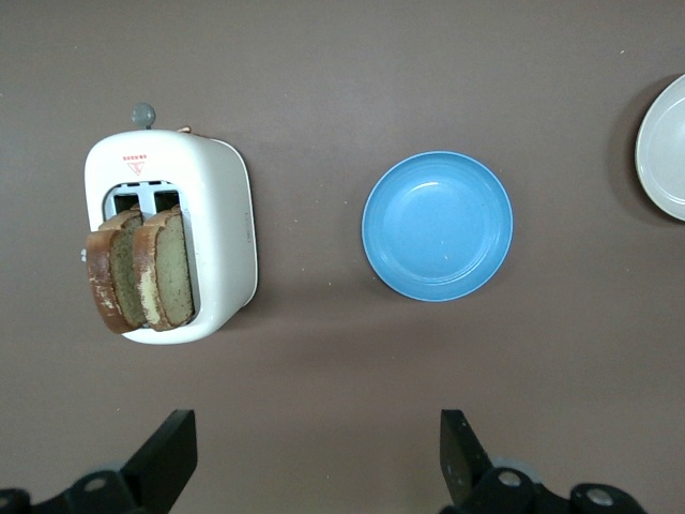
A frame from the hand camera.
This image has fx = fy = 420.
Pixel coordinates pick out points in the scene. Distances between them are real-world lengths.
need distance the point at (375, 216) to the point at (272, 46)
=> 25.7 cm
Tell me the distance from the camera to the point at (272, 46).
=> 53.3 cm
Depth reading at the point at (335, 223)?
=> 57.3 cm
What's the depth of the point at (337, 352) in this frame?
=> 60.6 cm
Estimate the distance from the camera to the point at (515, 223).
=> 56.7 cm
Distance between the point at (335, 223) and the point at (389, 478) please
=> 40.4 cm
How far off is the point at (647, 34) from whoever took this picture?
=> 52.0 cm
